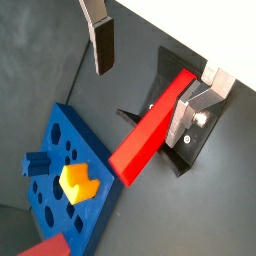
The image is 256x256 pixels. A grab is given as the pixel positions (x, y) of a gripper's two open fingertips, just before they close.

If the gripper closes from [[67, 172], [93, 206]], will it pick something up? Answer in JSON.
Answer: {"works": true}

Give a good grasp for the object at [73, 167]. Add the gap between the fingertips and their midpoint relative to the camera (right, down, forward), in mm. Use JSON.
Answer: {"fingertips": [[79, 206], [89, 165]], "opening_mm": 65, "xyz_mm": [-76, 80, 293]}

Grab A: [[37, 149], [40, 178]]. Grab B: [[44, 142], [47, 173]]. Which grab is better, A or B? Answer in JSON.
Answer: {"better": "A", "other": "slips"}

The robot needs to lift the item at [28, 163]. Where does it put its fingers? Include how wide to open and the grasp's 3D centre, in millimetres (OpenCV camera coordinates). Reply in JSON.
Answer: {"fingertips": [[38, 146], [38, 180]], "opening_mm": 63, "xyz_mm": [-213, 63, 382]}

